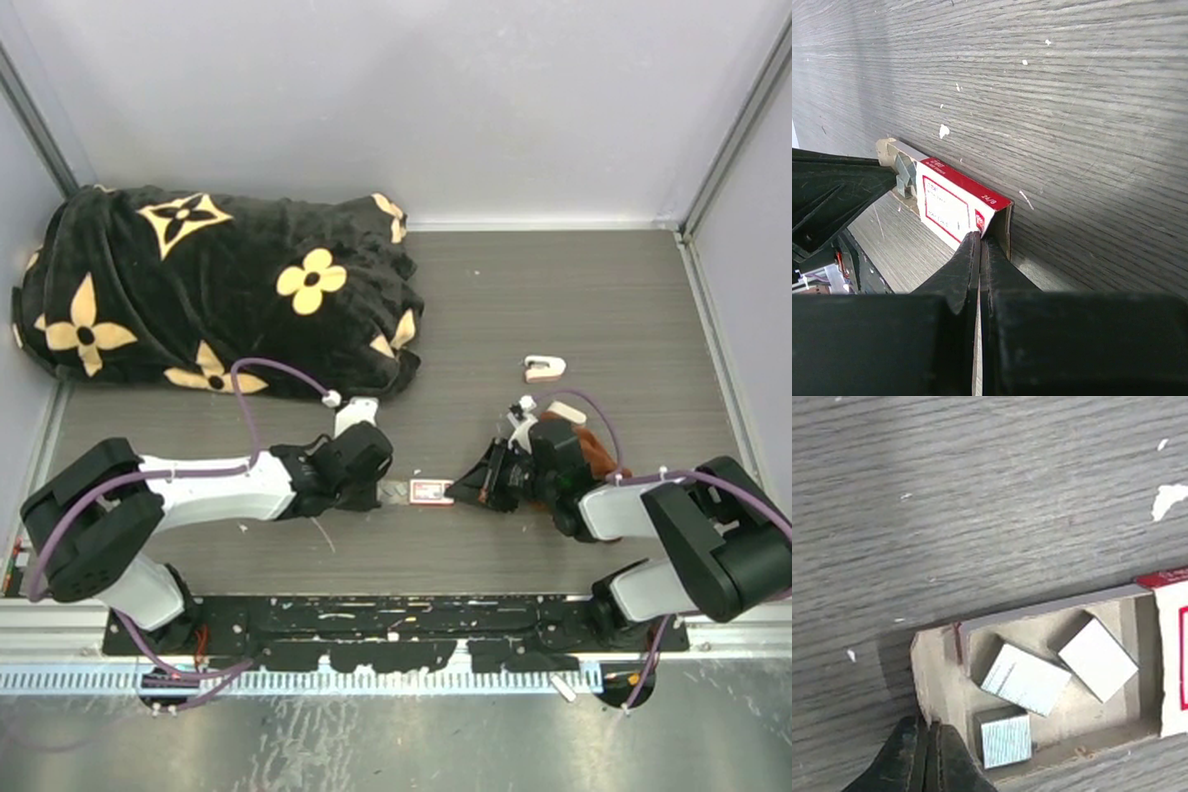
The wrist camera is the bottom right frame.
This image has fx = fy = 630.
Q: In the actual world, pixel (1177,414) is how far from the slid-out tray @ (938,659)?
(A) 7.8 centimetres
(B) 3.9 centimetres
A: A
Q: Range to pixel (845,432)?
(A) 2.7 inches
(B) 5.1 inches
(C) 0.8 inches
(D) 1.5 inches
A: B
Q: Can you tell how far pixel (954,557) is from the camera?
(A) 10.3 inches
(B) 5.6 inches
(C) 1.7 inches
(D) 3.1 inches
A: B
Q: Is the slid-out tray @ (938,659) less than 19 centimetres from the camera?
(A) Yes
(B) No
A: A
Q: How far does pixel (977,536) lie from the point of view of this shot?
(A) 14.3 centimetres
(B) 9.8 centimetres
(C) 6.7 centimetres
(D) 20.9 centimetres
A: A
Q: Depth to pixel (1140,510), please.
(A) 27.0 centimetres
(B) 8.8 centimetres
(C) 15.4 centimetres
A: C
